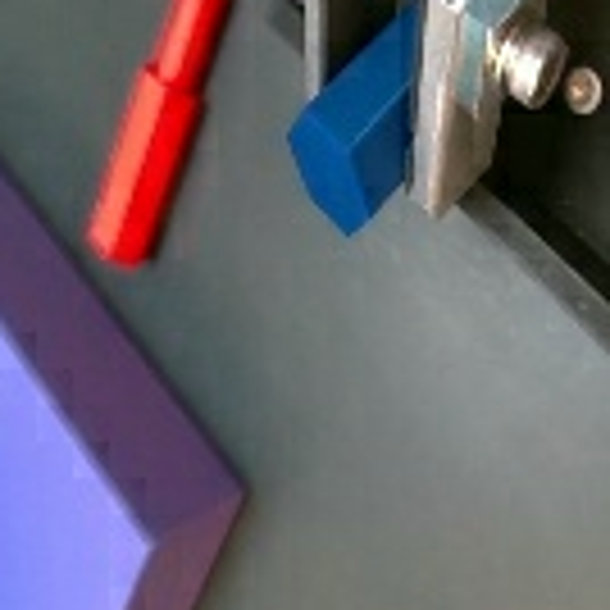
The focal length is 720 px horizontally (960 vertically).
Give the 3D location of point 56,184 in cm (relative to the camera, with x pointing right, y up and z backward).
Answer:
(-10.7, 3.9, -31.3)

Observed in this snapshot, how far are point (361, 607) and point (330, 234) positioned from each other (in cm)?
9.7

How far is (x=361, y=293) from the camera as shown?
0.240 metres

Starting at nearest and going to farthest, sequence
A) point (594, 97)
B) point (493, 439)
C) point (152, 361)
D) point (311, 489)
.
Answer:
point (594, 97) < point (493, 439) < point (311, 489) < point (152, 361)

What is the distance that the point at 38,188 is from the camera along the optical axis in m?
0.319

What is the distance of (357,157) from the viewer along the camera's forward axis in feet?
0.453

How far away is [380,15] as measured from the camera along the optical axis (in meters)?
0.154

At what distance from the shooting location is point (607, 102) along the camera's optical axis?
18.9cm

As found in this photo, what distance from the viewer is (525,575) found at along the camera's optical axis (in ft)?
0.712

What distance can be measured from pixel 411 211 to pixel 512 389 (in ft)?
0.173

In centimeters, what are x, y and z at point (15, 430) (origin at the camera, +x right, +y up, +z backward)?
(-9.9, -3.2, -25.2)

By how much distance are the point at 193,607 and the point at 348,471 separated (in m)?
0.083

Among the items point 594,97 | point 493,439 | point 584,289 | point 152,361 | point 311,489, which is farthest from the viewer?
point 152,361

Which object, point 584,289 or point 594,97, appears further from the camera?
point 594,97

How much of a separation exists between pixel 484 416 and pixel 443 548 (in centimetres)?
3.6

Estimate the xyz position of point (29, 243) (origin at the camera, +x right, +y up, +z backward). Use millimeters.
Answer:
(-112, 19, -297)

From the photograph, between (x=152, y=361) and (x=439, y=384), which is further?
(x=152, y=361)

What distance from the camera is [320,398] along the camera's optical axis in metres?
0.251

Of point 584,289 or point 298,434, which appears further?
point 298,434

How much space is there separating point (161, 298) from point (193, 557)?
0.253 ft

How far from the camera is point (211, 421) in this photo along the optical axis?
277mm

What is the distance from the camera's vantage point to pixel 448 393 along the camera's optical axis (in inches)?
8.92

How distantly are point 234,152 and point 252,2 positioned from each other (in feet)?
0.135
